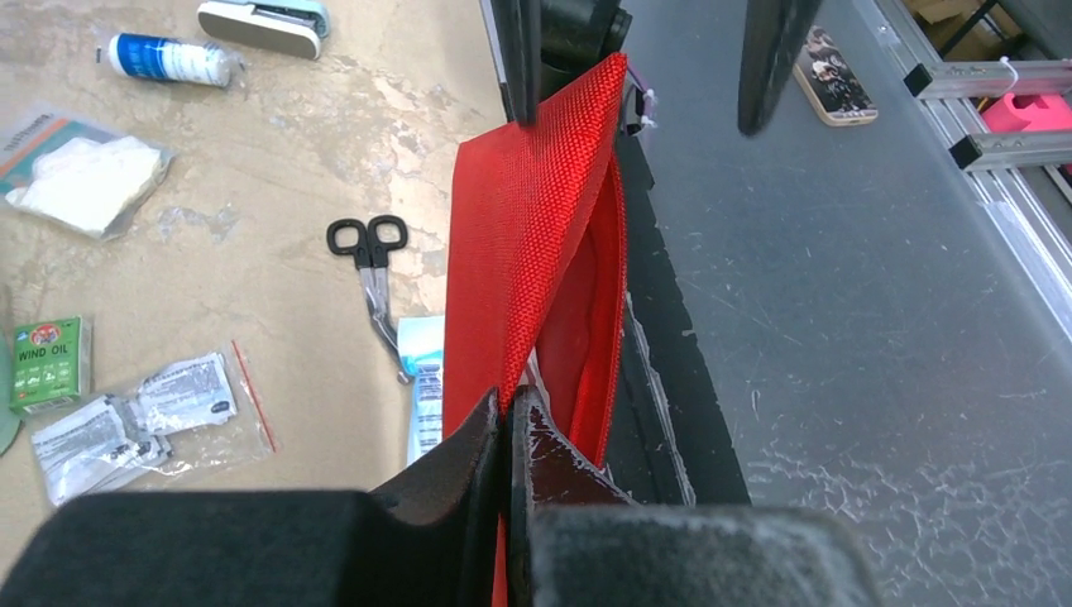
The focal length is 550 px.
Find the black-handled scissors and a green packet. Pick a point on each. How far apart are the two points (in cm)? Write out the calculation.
Black-handled scissors: at (369, 249), depth: about 43.2 cm
Green packet: at (49, 366), depth: about 33.4 cm
Difference in the image plane: about 18.7 cm
Depth difference = 43.2 - 33.4 = 9.8 cm
Straight-line distance = sqrt(difference in the image plane^2 + depth difference^2) = sqrt(18.7^2 + 9.8^2) = 21.1 cm
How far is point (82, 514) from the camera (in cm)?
3.4
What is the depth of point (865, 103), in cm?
61.7
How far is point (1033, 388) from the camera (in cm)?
49.3
